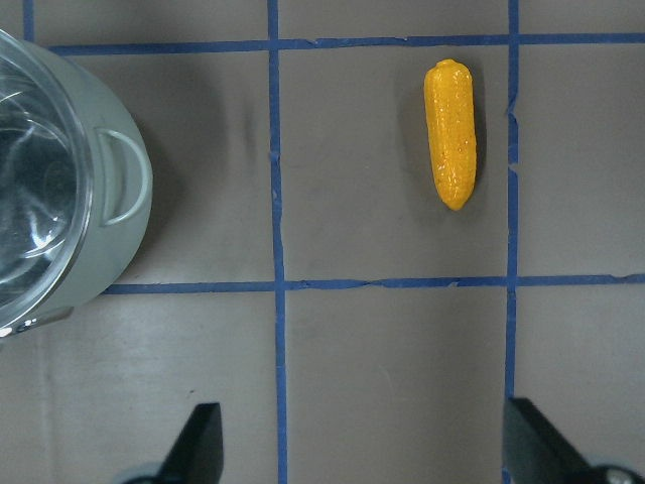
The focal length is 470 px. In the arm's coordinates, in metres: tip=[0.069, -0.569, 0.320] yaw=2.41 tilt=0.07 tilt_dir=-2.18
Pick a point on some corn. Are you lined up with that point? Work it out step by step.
Corn: pixel (448, 81)
Where the gripper would land: (341, 292)
Gap right in the image ≈ 0.101 m
Gap up in the image ≈ 0.196 m
Image right, in the arm's axes = (cos(yaw), sin(yaw)) = (cos(2.41), sin(2.41)) = (-0.744, 0.668)
Image up, in the arm's axes = (-sin(yaw), cos(yaw)) = (-0.668, -0.744)
Move = gap right * image right + gap up * image up = 0.101 * (-0.744, 0.668) + 0.196 * (-0.668, -0.744) = (-0.206, -0.078) m
Goal = tip + move = (0.069, -0.569) + (-0.206, -0.078) = (-0.137, -0.647) m
Length of the move = sqrt((-0.206)^2 + (-0.078)^2) = 0.220 m
Lined up (within 0.02 m)? 0.220 >= 0.02, so no
